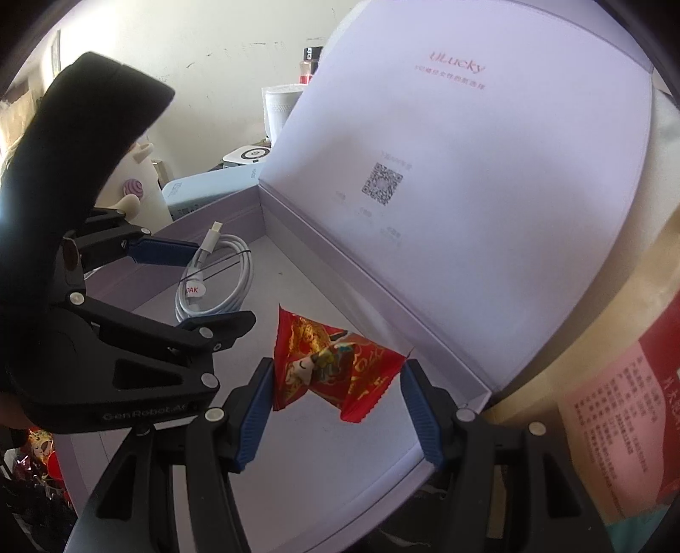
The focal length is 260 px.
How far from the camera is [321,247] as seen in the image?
0.543 feet

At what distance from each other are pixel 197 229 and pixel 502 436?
0.228 m

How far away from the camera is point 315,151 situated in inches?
6.06

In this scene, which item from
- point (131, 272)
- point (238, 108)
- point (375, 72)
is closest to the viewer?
point (375, 72)

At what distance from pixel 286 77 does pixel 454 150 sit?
0.376 meters

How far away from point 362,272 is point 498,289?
7.3 cm

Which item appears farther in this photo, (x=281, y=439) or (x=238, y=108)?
(x=238, y=108)

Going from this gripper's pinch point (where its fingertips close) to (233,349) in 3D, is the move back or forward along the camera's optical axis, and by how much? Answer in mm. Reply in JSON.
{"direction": "forward", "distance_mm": 37}

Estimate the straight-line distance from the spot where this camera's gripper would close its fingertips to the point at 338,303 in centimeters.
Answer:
6.3

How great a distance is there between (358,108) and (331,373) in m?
0.149

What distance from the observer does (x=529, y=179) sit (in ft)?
0.270

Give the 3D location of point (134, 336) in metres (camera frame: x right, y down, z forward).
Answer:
(-0.078, 0.016, 0.077)

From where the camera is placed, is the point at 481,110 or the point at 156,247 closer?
the point at 481,110

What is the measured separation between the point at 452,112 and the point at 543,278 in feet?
0.295

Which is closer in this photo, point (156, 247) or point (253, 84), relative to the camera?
point (156, 247)

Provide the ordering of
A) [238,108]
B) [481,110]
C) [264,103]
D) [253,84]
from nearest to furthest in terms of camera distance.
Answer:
[481,110] → [264,103] → [253,84] → [238,108]

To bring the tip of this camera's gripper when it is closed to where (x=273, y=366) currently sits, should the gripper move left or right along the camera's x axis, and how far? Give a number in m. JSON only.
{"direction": "left", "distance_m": 0.029}

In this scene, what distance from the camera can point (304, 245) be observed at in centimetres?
18.2

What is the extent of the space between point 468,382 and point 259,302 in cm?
15.0

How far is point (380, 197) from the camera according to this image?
0.426ft

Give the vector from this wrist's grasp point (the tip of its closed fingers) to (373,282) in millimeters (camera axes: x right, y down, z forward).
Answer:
(18, -43, 11)

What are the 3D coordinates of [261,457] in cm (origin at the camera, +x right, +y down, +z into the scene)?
(-4.5, 9.5, 12.6)

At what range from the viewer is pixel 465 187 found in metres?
0.102

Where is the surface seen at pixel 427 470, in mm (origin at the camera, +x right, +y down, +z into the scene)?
(36, 71, 84)

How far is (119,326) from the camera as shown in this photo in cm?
7.2

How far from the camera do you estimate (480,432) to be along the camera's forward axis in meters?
0.063

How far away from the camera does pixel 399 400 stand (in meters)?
0.151
